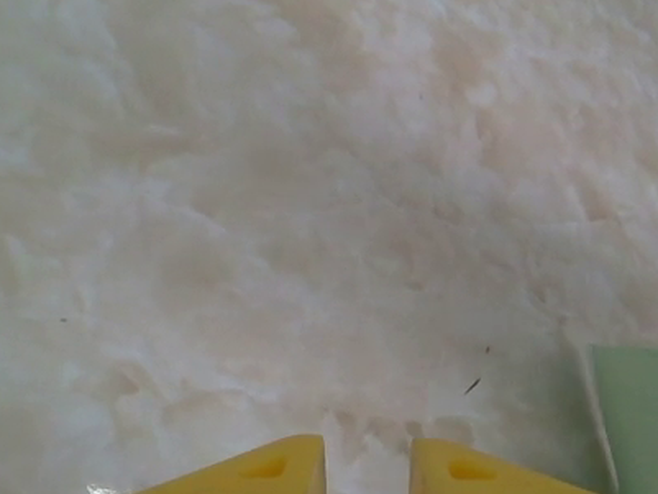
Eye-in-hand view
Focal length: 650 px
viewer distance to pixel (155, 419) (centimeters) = 25.0
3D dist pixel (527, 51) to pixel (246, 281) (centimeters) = 25.8
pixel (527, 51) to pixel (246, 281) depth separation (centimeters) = 13.4
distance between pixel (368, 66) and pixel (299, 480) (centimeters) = 29.8
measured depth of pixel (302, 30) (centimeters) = 33.2
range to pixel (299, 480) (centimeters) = 7.7
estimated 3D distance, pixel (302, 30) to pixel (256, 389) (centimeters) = 18.2
